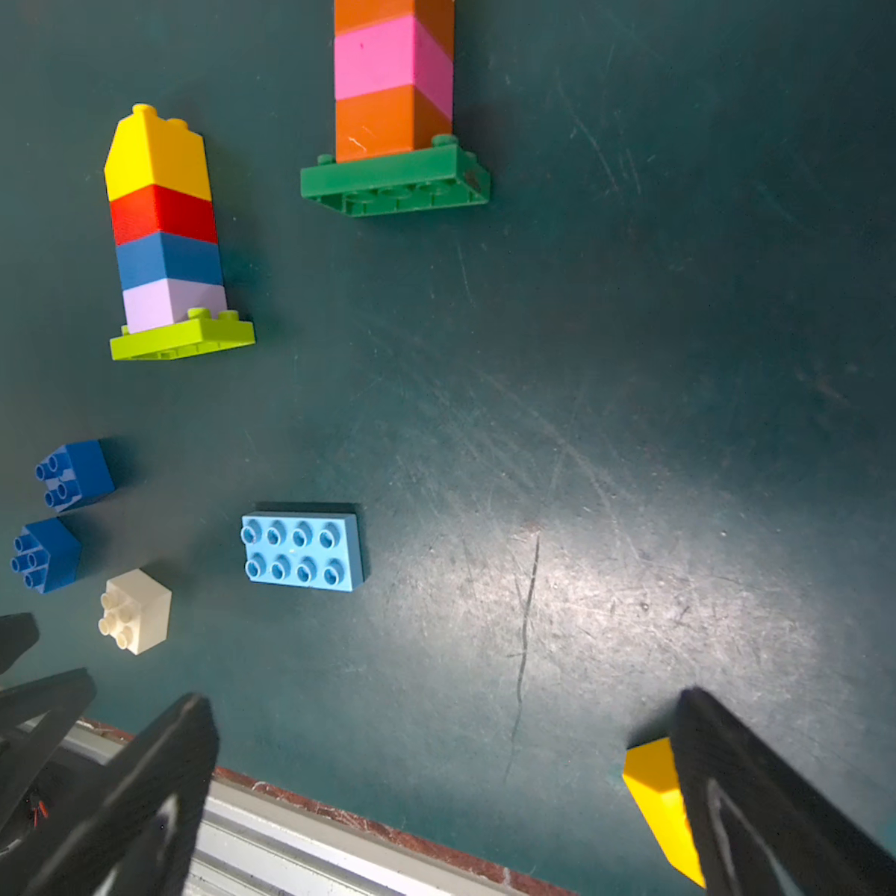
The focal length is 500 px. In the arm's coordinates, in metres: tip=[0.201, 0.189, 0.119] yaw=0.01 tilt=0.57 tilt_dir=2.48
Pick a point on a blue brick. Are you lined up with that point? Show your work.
Blue brick: at (304, 552)
Where the gripper would land: (565, 550)
Error right in the picture ~ -0.119 m
Error up in the picture ~ -0.016 m
Picture right, in the arm's axes = (cos(yaw), sin(yaw)) = (cos(0.01), sin(0.01)) = (1.000, 0.010)
Picture up, in the arm's axes = (-sin(yaw), cos(yaw)) = (-0.010, 1.000)
Move = error right * picture right + error up * picture up = -0.119 * (1.000, 0.010) + (-0.016) * (-0.010, 1.000) = (-0.119, -0.017) m
Target = tip + move = (0.201, 0.189) + (-0.119, -0.017) = (0.082, 0.172) m
Distance to move = sqrt((-0.119)**2 + (-0.017)**2) = 0.120 m
Lined up (within 0.02 m)? 0.120 >= 0.02, so no
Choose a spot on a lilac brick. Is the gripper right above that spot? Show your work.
Lilac brick: at (154, 303)
Where the gripper would land: (565, 550)
Error right in the picture ~ -0.180 m
Error up in the picture ~ 0.092 m
Picture right, in the arm's axes = (cos(yaw), sin(yaw)) = (cos(0.01), sin(0.01)) = (1.000, 0.010)
Picture up, in the arm's axes = (-sin(yaw), cos(yaw)) = (-0.010, 1.000)
Move = error right * picture right + error up * picture up = -0.180 * (1.000, 0.010) + 0.092 * (-0.010, 1.000) = (-0.181, 0.090) m
Target = tip + move = (0.201, 0.189) + (-0.181, 0.090) = (0.020, 0.279) m
Distance to move = sqrt((-0.181)**2 + 0.090**2) = 0.202 m
Lined up (within 0.02 m)? 0.202 >= 0.02, so no
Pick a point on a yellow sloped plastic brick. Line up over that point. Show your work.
Yellow sloped plastic brick: at (154, 154)
Where the gripper would land: (565, 550)
Error right in the picture ~ -0.177 m
Error up in the picture ~ 0.152 m
Picture right, in the arm's axes = (cos(yaw), sin(yaw)) = (cos(0.01), sin(0.01)) = (1.000, 0.010)
Picture up, in the arm's axes = (-sin(yaw), cos(yaw)) = (-0.010, 1.000)
Move = error right * picture right + error up * picture up = -0.177 * (1.000, 0.010) + 0.152 * (-0.010, 1.000) = (-0.179, 0.150) m
Target = tip + move = (0.201, 0.189) + (-0.179, 0.150) = (0.022, 0.339) m
Distance to move = sqrt((-0.179)**2 + 0.150**2) = 0.234 m
Lined up already (within 0.02 m)? 0.234 >= 0.02, so no
